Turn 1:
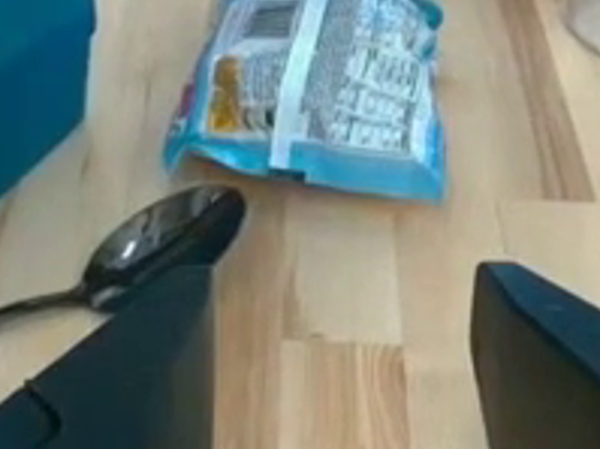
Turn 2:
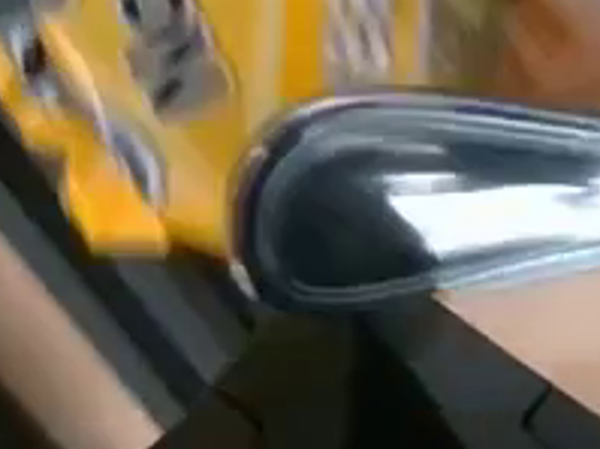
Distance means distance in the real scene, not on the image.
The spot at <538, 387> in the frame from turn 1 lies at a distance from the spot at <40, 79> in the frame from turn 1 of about 33.7 centimeters.
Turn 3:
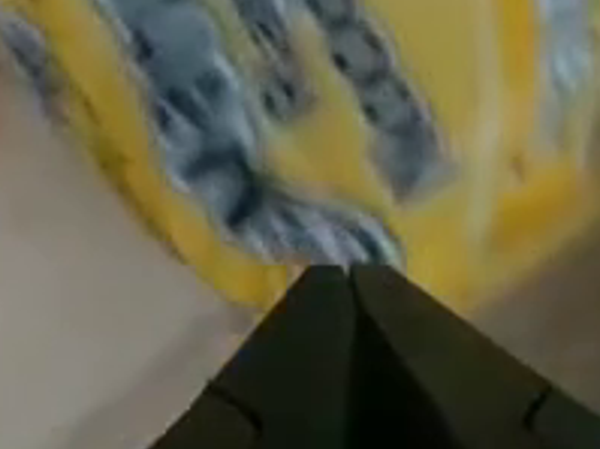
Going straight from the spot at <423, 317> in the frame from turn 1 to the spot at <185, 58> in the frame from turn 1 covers 18.7 centimeters.
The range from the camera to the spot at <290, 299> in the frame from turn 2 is 9.2 centimeters.
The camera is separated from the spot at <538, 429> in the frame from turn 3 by 6.9 centimeters.
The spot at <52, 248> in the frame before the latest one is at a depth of 16.3 centimeters.
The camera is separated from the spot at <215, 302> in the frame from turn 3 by 17.0 centimeters.
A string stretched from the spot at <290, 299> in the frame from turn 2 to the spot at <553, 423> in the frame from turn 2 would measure 3.0 centimeters.
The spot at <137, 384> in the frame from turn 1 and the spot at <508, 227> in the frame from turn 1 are 34.6 centimeters apart.
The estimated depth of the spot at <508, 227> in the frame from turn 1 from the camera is 40.7 centimeters.
